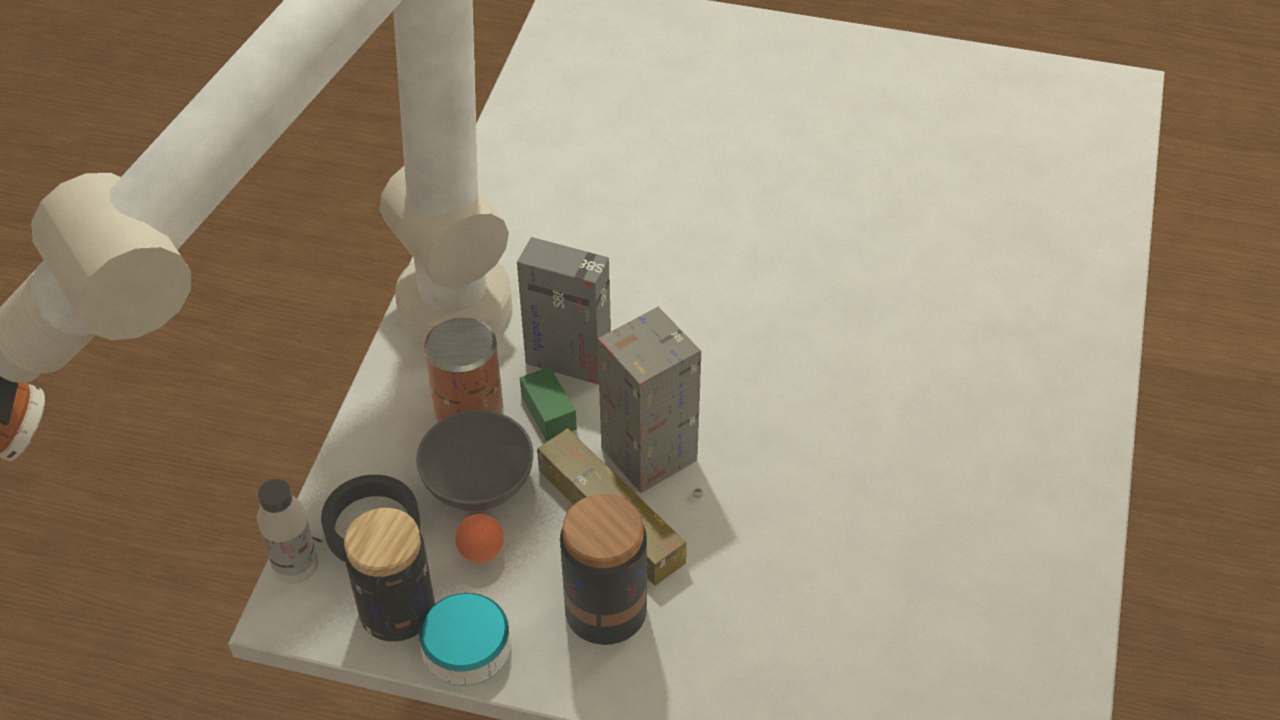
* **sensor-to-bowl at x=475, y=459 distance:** 6 feet
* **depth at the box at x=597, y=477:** 5 feet
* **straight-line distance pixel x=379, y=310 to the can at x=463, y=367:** 4 feet
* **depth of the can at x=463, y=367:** 5 feet
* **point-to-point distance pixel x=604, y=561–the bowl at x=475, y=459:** 1 foot
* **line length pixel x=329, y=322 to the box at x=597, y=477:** 4 feet
